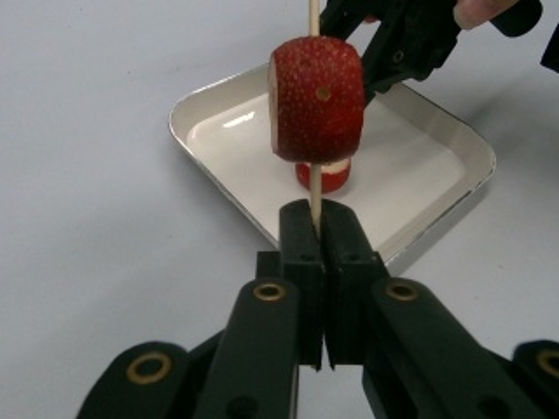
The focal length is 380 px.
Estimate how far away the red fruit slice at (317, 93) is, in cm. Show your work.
True size ~ 2.9 cm
Endpoints: (317, 35), (317, 163)
Size in the image = 163 - 35 = 128 px
Depth = focal length * true size / size in the image = 380 * 2.9 / 128 = 8.6 cm
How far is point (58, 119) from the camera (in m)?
0.232
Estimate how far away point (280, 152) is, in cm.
9.5
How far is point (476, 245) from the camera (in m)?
0.200
